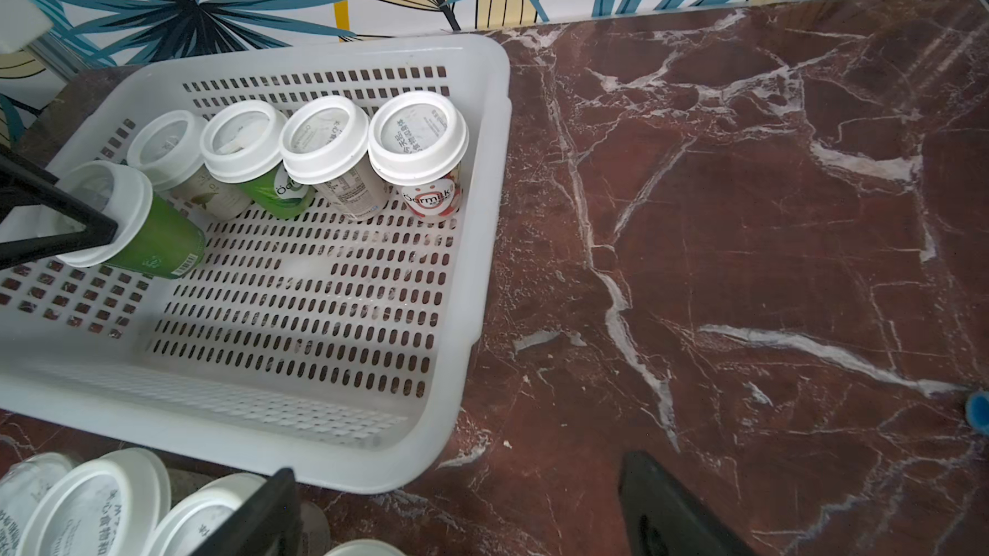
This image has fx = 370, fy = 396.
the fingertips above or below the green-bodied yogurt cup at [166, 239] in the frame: below
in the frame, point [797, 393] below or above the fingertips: above
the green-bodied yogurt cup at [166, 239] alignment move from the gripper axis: 224 mm to the left and 27 mm down
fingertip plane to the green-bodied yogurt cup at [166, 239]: 193 mm
